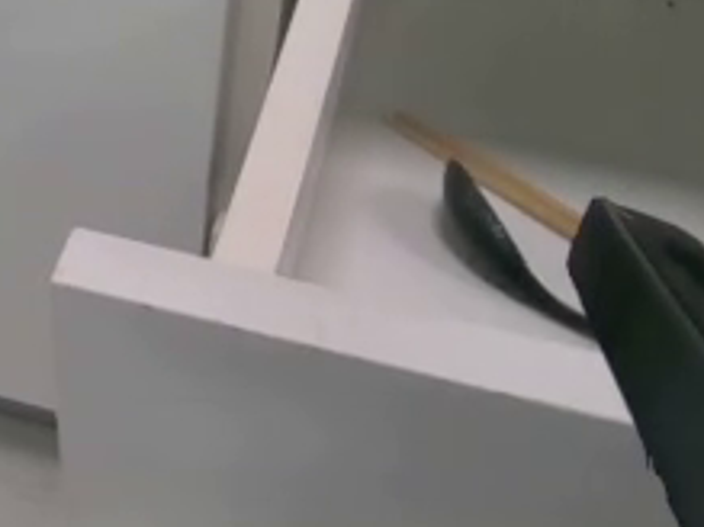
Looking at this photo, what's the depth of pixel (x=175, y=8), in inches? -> 17.9
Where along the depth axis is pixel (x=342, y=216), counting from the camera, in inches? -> 20.3
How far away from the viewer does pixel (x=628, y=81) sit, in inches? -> 24.1
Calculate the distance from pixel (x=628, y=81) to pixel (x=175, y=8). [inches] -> 10.7
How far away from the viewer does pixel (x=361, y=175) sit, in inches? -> 21.1
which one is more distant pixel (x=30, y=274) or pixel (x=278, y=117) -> pixel (x=30, y=274)
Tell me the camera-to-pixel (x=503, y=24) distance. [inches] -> 24.8
